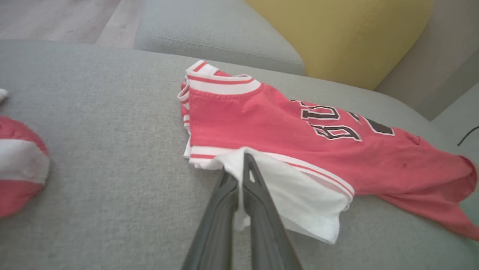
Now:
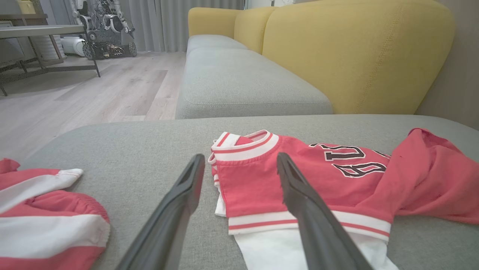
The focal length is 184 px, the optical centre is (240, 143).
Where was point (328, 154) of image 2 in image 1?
[304, 112]
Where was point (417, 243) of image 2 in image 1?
[365, 196]
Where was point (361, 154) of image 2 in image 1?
[336, 116]
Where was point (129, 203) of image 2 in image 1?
[74, 137]
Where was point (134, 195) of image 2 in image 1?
[81, 128]
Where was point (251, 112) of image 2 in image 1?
[224, 59]
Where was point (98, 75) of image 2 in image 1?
out of view
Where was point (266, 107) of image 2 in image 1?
[241, 57]
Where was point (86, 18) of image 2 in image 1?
out of view
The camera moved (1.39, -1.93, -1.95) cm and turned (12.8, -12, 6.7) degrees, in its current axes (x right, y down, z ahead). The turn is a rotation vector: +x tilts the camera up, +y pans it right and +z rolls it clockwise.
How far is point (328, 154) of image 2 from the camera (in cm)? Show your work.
Match in image 1: (304, 112)
Lens distortion: small
Without the rotation = (304, 112) rotated by (-12.8, 12, -6.7) degrees = (348, 142)
Disparity in x = 348 - 328 = 20 px
Pixels from centre = 348 - 240 = 108 px
Depth = (focal length * move right - pixels from centre * move ahead) / disparity = (184 * 1.39 - 108 * (-1.95)) / 20 = (255.76 - (-210.6)) / 20 = 466.36 / 20 = 23.3 cm
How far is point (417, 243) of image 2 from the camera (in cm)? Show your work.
Match in image 1: (365, 196)
Lens distortion: too large to triangulate
Depth ~ 18.2 cm
